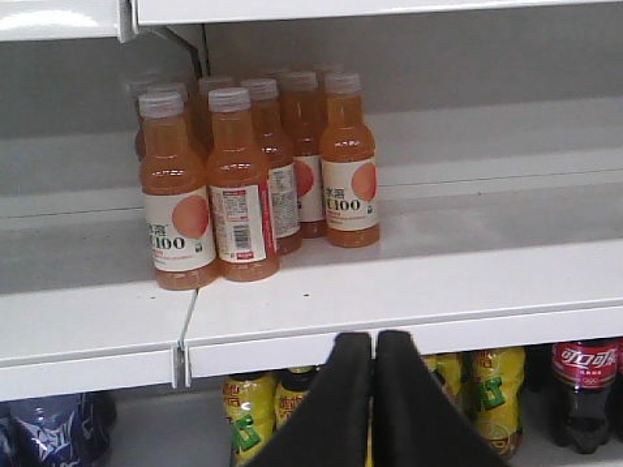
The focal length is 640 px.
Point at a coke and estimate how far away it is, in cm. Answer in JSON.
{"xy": [581, 364], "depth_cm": 79.5}
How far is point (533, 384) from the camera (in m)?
0.91
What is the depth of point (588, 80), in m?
0.89
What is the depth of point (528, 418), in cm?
90.6
